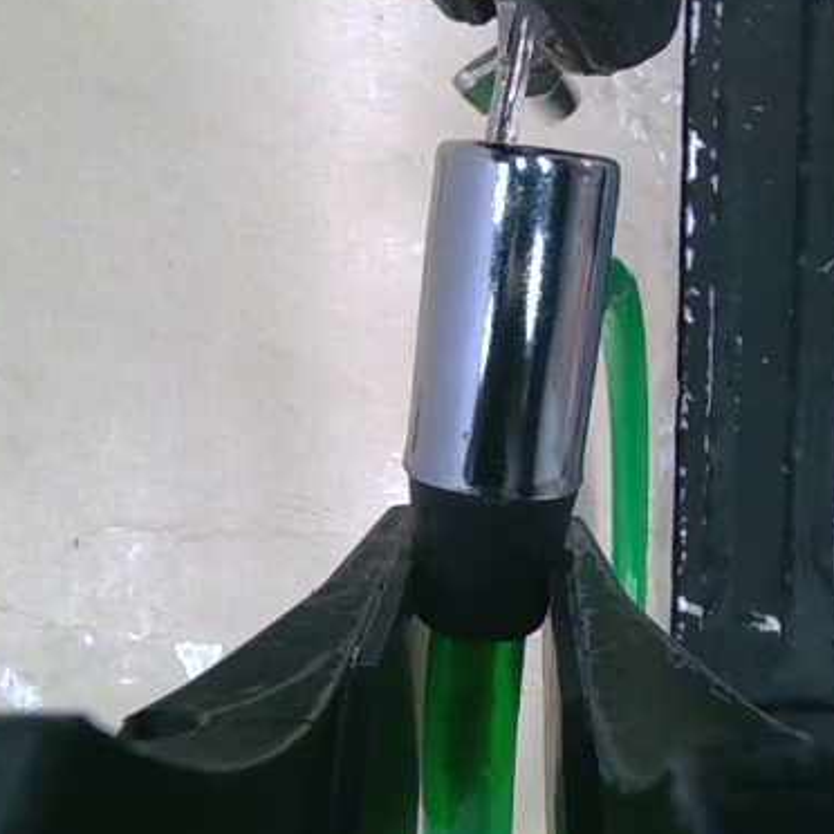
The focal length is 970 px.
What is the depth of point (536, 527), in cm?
11.2
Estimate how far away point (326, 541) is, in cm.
35.9
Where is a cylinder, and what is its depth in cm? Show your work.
Location: (523, 207)
Edge pixels: (488, 499), (530, 150)
Size in the image = sqrt((530 - 488)^2 + (499 - 150)^2) = 352 px
Physical size ≈ 3.9 cm
Depth = focal length * physical size / size in the image = 970 * 3.9 / 352 = 10.7 cm
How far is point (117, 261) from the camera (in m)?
0.346
